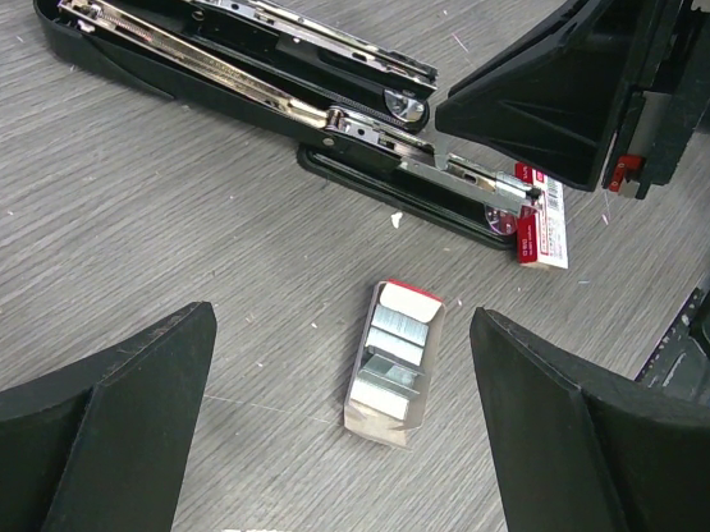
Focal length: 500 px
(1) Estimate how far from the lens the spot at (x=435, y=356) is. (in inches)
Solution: 10.7 inches
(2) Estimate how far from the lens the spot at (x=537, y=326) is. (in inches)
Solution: 12.8 inches
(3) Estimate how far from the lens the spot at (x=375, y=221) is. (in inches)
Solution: 11.4 inches
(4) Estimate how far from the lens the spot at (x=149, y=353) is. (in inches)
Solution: 4.0 inches
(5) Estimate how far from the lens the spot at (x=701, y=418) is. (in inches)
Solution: 2.6 inches
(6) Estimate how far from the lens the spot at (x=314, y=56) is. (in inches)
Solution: 10.7 inches
